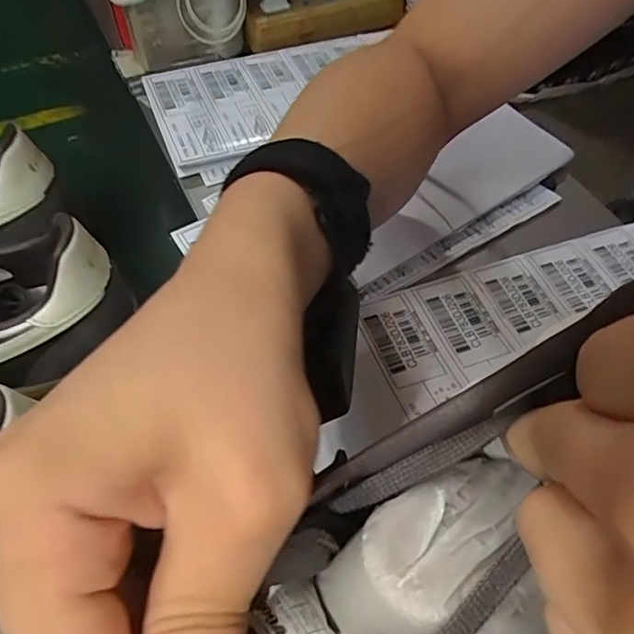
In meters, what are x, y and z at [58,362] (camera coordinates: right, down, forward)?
(-0.137, 0.024, 0.291)

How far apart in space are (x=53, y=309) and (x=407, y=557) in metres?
0.224

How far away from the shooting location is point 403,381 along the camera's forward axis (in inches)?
11.25

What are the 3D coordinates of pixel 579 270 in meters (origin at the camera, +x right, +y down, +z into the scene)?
(0.164, -0.029, 0.337)

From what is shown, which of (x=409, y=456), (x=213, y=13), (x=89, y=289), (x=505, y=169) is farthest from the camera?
(x=213, y=13)

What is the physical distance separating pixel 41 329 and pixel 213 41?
0.312 meters

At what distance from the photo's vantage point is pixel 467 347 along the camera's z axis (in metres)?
0.302

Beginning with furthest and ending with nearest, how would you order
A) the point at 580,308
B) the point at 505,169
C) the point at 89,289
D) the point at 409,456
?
the point at 505,169
the point at 580,308
the point at 89,289
the point at 409,456

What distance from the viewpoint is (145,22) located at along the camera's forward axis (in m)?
0.452

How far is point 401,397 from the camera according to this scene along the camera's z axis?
10.91 inches

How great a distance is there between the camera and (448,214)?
378mm

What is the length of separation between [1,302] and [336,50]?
13.87 inches

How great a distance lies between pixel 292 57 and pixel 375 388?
13.17 inches

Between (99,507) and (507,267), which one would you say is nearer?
(99,507)

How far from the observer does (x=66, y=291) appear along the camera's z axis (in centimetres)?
27.5

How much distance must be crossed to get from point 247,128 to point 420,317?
0.694ft

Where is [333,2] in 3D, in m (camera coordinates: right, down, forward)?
(0.016, -0.288, 0.501)

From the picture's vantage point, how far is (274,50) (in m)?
0.475

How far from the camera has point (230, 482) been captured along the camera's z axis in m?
0.105

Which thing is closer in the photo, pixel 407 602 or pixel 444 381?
pixel 407 602

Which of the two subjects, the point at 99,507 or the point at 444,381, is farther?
the point at 444,381

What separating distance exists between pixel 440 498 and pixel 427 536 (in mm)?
11

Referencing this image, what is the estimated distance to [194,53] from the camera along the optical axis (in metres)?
0.476
